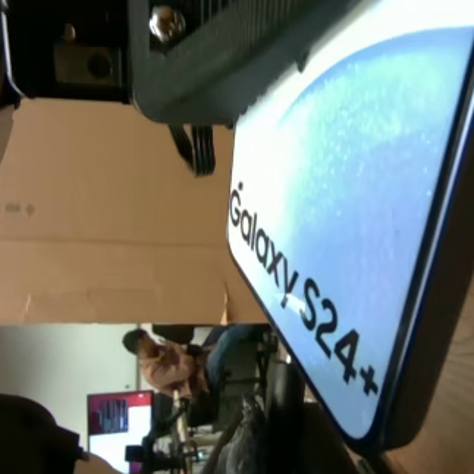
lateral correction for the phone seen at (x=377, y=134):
right
